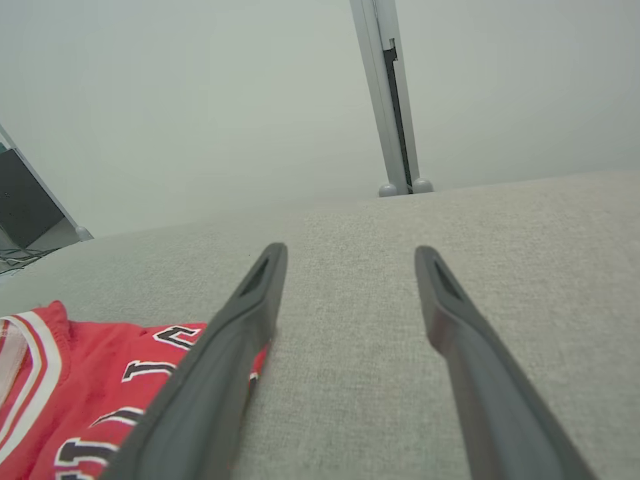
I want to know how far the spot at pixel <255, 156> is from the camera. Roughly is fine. 72cm
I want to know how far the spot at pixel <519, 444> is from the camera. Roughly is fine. 5cm
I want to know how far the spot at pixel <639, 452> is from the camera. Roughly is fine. 12cm
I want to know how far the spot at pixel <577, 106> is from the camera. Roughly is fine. 48cm
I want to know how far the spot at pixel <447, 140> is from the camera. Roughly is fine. 59cm
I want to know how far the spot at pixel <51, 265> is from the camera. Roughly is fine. 53cm
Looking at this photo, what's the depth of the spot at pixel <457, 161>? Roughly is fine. 60cm
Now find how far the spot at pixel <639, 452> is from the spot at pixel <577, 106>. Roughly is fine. 55cm
